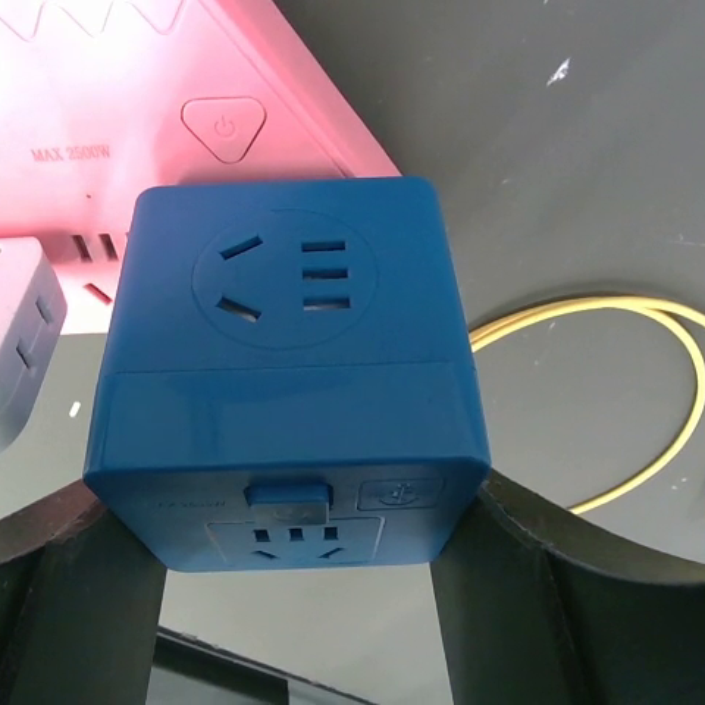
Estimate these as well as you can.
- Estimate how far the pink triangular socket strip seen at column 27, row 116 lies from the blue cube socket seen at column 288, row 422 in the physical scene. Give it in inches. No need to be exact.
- 3 inches
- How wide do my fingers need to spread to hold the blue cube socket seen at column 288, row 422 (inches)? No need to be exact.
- 2 inches
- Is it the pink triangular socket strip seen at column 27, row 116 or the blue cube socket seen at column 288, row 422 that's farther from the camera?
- the pink triangular socket strip
